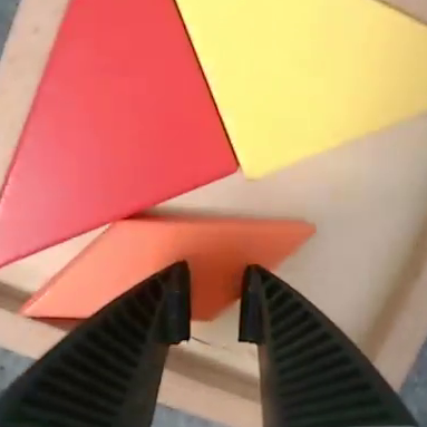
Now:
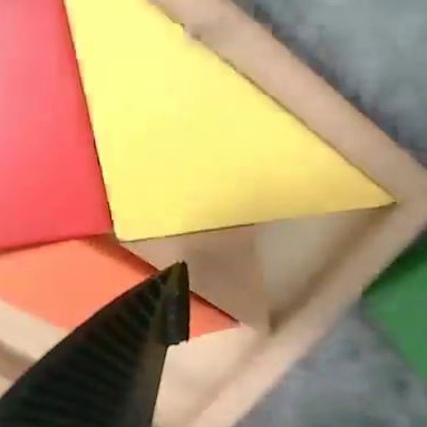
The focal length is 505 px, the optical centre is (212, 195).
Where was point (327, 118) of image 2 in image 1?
[426, 2]
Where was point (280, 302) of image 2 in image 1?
[424, 219]
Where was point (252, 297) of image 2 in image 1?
[394, 218]
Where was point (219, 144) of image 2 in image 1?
[327, 54]
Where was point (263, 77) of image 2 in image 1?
out of view
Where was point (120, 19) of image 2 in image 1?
out of view
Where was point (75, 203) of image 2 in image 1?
[199, 152]
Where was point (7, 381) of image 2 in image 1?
hidden
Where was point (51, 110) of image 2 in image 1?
[161, 62]
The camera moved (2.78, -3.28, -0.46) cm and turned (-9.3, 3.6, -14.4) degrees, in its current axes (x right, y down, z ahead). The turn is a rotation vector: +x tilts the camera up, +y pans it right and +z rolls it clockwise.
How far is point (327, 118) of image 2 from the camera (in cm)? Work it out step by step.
Same point in image 1: (426, 2)
Lens distortion: small
Without the rotation = (426, 2) rotated by (9.3, -3.6, 14.4) degrees = (456, -31)
Disparity in y = -31 − 118 = -149 px
Pixels from centre = -31 − 195 = -226 px
Depth = (focal length × move down − pixels from centre × move ahead) ÷ disparity = (505 × (-3.28) − (-226) × (-0.46)) ÷ (-149) = (-1656.4 − 103.96) ÷ (-149) = -1760.36 ÷ (-149) = 11.8 cm
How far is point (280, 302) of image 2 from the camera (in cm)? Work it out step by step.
Same point in image 1: (424, 219)
Lens distortion: small
Without the rotation = (424, 219) rotated by (9.3, -3.6, 14.4) degrees = (385, 185)
Disparity in y = 185 − 302 = -117 px
Pixels from centre = 185 − 195 = -10 px
Depth = (focal length × move down − pixels from centre × move ahead) ÷ disparity = (505 × (-3.28) − (-10) × (-0.46)) ÷ (-117) = (-1656.4 − 4.6) ÷ (-117) = -1661 ÷ (-117) = 14.2 cm
